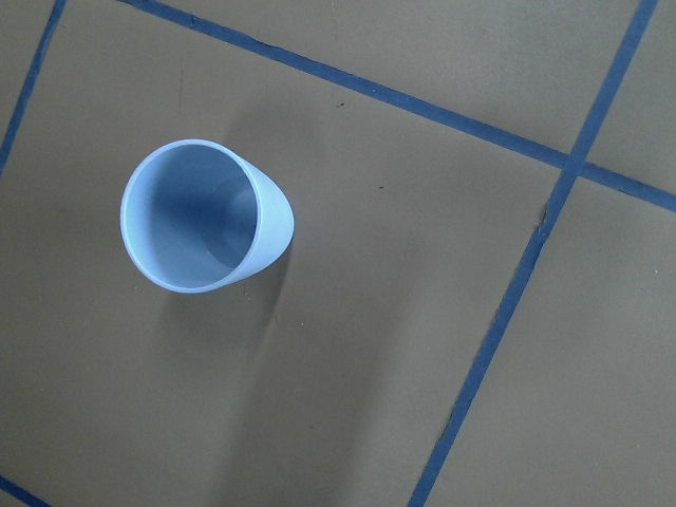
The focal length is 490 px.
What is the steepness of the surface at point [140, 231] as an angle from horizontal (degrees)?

87

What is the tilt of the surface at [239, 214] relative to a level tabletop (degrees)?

15

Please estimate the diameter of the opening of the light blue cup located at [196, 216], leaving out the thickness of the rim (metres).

0.074

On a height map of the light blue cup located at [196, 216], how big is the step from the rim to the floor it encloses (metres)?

0.097

